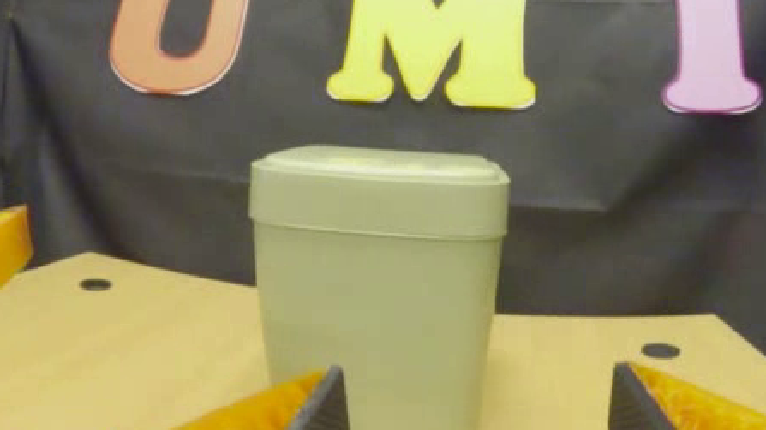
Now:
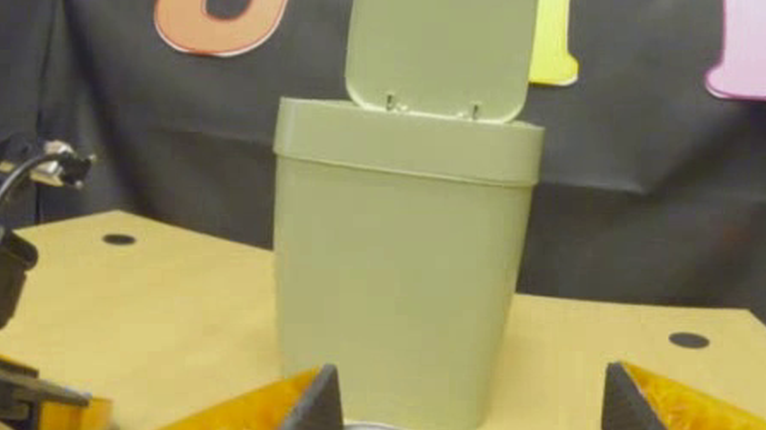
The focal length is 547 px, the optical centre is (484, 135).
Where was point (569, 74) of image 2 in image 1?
[527, 97]
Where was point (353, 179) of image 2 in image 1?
[332, 242]
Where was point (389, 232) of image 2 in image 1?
[370, 285]
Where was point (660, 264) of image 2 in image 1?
[628, 276]
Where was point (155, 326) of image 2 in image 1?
[146, 374]
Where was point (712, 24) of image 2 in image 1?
[667, 39]
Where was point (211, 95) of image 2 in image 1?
[172, 134]
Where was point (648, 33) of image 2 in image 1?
[603, 51]
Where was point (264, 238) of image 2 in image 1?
[238, 272]
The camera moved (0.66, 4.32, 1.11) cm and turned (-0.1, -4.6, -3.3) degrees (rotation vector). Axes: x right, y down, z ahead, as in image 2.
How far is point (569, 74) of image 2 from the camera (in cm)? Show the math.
Same point in image 1: (527, 97)
Lens distortion: too large to triangulate
Estimated depth: about 87.4 cm
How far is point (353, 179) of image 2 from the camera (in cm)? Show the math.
Same point in image 1: (332, 242)
Lens distortion: too large to triangulate
Estimated depth: about 37.8 cm
